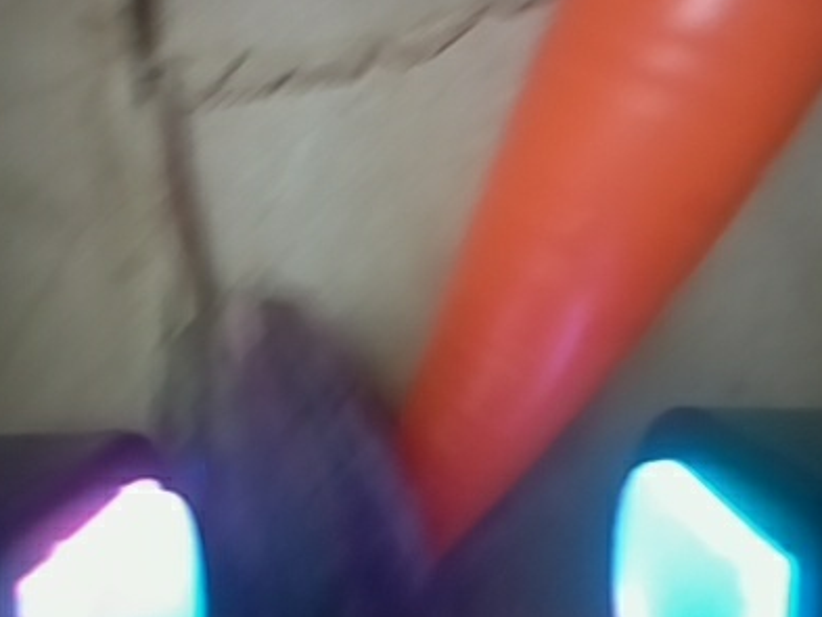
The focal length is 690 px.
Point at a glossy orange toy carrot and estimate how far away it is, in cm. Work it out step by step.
Pixel: (668, 120)
Edges: (526, 80), (731, 218)
Apparent size = √((731 - 526)² + (218 - 80)²) = 247 px
True size ≈ 2.5 cm
Depth = focal length × true size / apparent size = 690 × 2.5 / 247 = 7.0 cm
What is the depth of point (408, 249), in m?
0.085
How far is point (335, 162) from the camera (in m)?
0.085
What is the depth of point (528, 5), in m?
0.086
